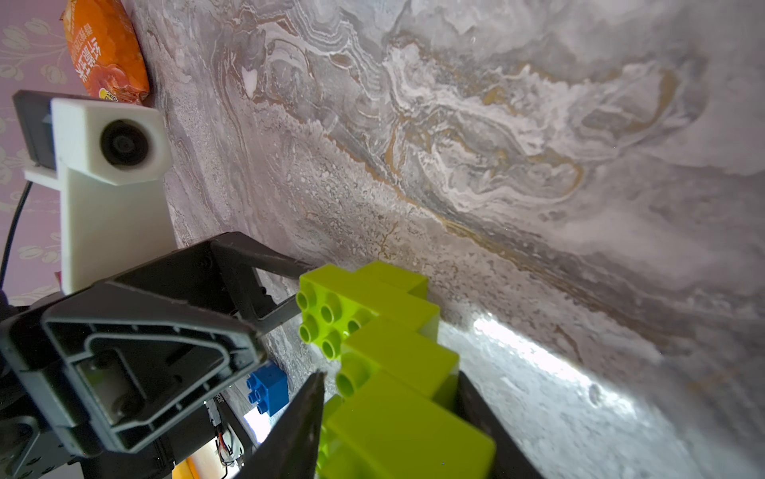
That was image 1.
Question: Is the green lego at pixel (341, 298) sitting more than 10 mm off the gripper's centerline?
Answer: Yes

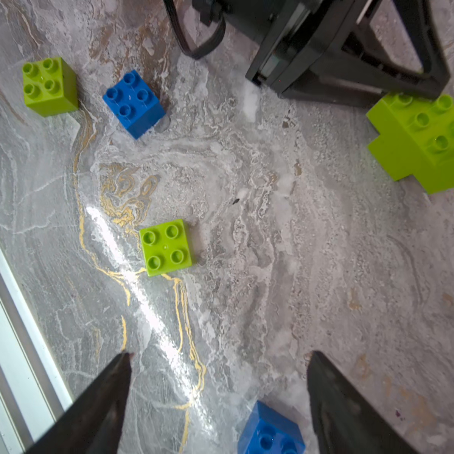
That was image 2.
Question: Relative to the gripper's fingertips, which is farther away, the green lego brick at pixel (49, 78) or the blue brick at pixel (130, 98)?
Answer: The green lego brick

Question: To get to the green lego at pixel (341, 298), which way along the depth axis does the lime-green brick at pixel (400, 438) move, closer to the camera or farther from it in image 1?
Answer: Farther

